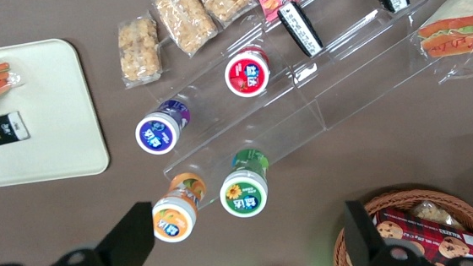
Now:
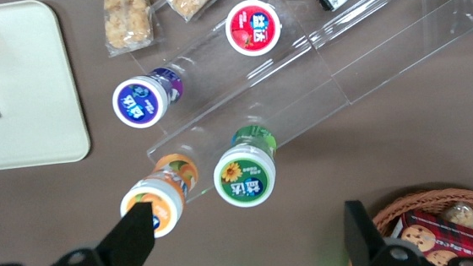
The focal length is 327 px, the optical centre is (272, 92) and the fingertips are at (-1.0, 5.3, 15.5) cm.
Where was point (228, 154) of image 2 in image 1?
[230, 178]
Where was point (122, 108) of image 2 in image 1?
[143, 139]
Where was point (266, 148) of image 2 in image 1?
[260, 169]
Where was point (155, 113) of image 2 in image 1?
[170, 143]
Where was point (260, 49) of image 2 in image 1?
[253, 91]
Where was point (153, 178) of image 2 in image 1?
[172, 196]
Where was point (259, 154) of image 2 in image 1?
[254, 177]
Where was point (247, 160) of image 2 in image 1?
[245, 182]
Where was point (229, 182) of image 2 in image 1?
[232, 199]
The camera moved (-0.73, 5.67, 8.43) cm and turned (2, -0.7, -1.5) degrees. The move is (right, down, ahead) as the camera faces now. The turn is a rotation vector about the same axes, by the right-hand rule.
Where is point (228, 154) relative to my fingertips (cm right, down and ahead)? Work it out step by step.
In image 1: (230, 178)
Lens distortion: small
Without the rotation = (230, 178) rotated by (-2, 0.7, 1.5) degrees = (231, 189)
Shift in y = 189 - 154 = 35 px
Pixels from centre = 189 - 92 = 97 px
Depth = (focal length · move down - pixels from centre · move ahead) / shift = (327 · 5.67 - 97 · 8.43) / 35 = (1854.09 - 817.71) / 35 = 1036.38 / 35 = 29.6 cm
Right of the camera = (x - centre x) · depth / focal length = (228 - 272) · 29.6 / 327 = -4.0 cm
Down from the camera = (y - centre y) · depth / focal length = (154 - 92) · 29.6 / 327 = 5.6 cm
Offset = (right, down, depth) - fingertips = (-4.0, 5.6, 29.6) - (-1.0, 5.3, 15.5) = (-3.0, 0.3, 14.1) cm
Between the fingers? no
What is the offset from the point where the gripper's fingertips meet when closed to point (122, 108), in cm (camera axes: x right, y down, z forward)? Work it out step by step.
In image 1: (143, 139)
Lens distortion: small
Without the rotation = (143, 139) rotated by (-2, 0.7, 1.5) degrees = (146, 147)
Shift in y = 147 - 108 = 39 px
Pixels from centre = 147 - 92 = 55 px
Depth = (focal length · move down - pixels from centre · move ahead) / shift = (327 · 5.67 - 55 · 8.43) / 39 = (1854.09 - 463.65) / 39 = 1390.44 / 39 = 35.7 cm
Right of the camera ≈ -16.5 cm
Down from the camera ≈ 1.7 cm
Offset = (right, down, depth) - fingertips = (-16.5, 1.7, 35.7) - (-1.0, 5.3, 15.5) = (-15.5, -3.6, 20.2) cm
Between the fingers? no
